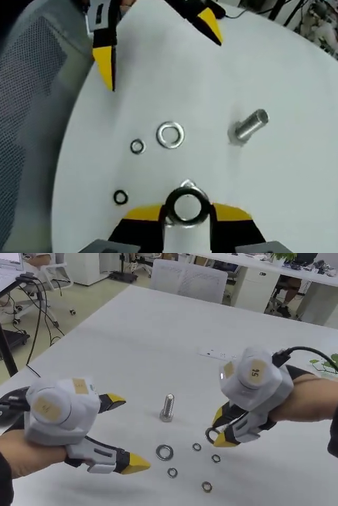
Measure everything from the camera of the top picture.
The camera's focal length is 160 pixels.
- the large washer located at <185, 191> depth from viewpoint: 4.8 inches.
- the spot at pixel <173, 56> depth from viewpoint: 10.1 inches.
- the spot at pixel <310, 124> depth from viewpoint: 8.9 inches.
